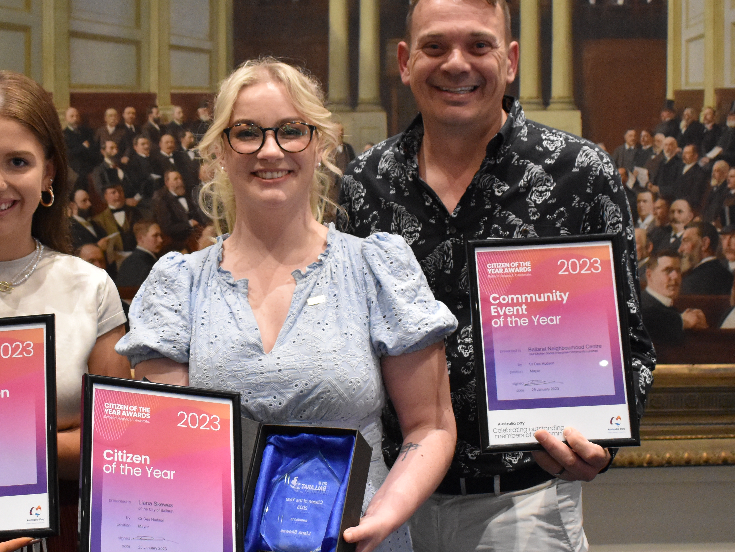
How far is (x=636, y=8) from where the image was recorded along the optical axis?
3.73 metres

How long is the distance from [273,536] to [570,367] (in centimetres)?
74

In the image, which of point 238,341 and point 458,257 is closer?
point 238,341

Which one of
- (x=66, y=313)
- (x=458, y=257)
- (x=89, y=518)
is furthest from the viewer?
(x=458, y=257)

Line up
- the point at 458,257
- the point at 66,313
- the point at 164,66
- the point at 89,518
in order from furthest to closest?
1. the point at 164,66
2. the point at 458,257
3. the point at 66,313
4. the point at 89,518

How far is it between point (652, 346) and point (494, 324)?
59 cm

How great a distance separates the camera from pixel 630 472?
12.7 ft

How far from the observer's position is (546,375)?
1875 mm

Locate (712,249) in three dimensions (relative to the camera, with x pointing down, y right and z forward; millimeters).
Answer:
(-109, 1435, 3812)

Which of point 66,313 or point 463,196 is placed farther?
point 463,196

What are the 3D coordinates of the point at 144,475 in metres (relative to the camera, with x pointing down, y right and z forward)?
(0.35, -0.39, 1.49)

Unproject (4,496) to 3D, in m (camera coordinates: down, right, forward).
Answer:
(0.40, -0.66, 1.53)

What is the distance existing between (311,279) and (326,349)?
16 cm

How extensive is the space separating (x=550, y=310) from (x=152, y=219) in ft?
7.06

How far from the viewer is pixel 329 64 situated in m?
3.65

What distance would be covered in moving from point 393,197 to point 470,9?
482mm

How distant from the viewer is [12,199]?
5.61 feet

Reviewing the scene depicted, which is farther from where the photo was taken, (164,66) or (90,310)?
(164,66)

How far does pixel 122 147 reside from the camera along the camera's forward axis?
11.7ft

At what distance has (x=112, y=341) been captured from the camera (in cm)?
180

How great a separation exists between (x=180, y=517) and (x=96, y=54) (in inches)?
101

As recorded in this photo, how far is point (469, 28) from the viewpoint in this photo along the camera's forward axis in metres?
2.12

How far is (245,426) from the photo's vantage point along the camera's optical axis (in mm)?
1666
